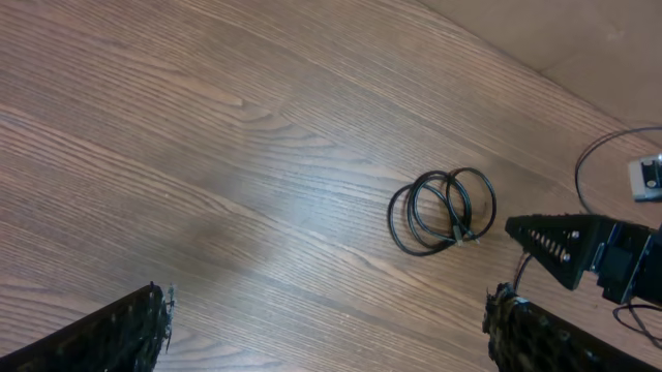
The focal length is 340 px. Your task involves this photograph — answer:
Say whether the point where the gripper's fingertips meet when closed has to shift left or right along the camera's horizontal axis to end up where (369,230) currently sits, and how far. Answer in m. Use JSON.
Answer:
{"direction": "right", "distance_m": 0.052}

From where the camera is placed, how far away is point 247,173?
0.42m

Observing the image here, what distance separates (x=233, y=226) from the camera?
413mm

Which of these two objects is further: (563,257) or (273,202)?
(273,202)

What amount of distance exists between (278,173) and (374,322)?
237 millimetres

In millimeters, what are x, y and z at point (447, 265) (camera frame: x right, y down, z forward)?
(165, 112, 480)

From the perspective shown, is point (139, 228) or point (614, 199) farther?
point (614, 199)

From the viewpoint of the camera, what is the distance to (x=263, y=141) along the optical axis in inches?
16.89

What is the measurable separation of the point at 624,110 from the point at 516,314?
0.66 metres

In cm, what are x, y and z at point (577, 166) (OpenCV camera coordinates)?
(40.5, -3.3, 54.9)

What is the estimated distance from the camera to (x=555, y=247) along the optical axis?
0.30 metres

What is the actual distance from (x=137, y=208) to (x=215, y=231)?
9.3 centimetres

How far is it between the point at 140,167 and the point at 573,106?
0.66 metres

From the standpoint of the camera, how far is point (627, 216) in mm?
567

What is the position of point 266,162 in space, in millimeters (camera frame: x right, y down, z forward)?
(-84, -31, 428)

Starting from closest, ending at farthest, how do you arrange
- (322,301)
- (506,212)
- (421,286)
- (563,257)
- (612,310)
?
(563,257)
(322,301)
(421,286)
(506,212)
(612,310)

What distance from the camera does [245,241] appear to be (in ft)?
1.36

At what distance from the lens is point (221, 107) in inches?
16.50

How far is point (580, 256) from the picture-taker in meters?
0.27

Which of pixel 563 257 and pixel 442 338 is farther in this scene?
pixel 442 338

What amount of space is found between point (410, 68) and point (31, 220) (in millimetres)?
503

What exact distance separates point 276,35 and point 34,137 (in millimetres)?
304

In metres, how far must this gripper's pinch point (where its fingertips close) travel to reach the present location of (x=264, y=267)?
0.34

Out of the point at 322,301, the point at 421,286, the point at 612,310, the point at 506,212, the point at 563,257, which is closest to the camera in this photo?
the point at 563,257

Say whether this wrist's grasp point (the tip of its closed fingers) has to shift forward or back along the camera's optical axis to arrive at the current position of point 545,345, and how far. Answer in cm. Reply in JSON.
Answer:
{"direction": "back", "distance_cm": 2.1}

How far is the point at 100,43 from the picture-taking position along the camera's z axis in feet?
1.28

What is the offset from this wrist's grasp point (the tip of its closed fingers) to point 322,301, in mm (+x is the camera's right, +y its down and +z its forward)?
(-12, 114, 338)
